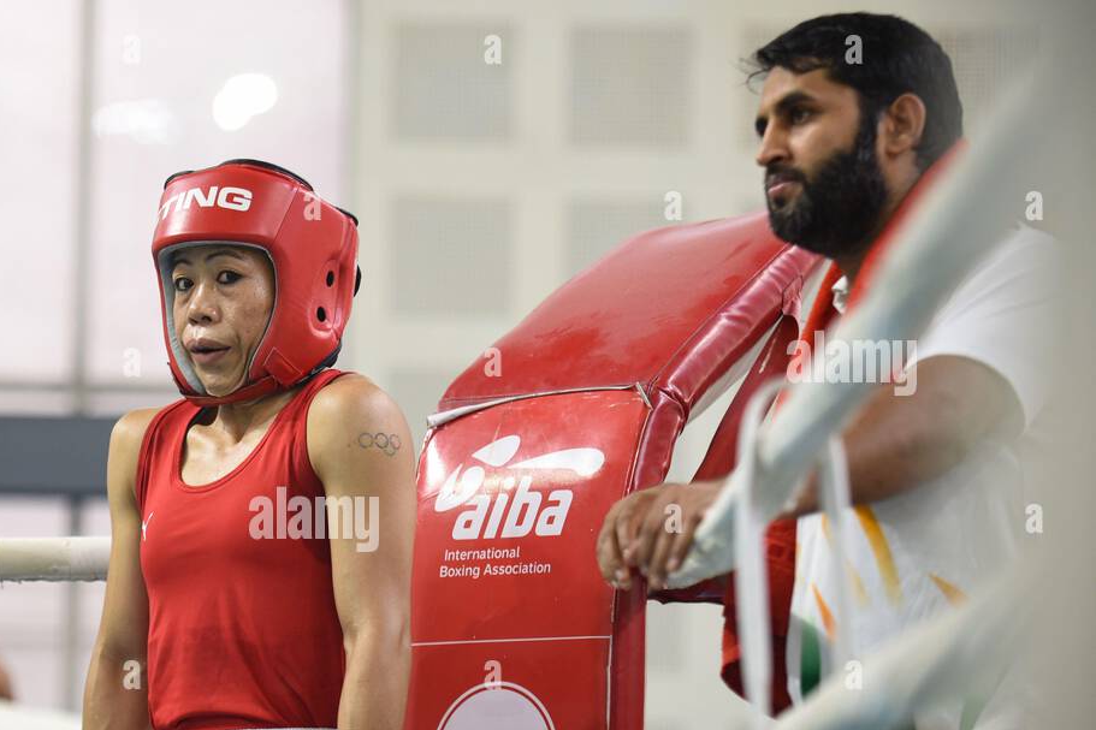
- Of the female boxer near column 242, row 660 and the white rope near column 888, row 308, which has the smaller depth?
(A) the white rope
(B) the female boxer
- (A) the white rope
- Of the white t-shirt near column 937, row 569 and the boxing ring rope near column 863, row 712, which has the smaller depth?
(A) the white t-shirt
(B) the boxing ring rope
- (B) the boxing ring rope
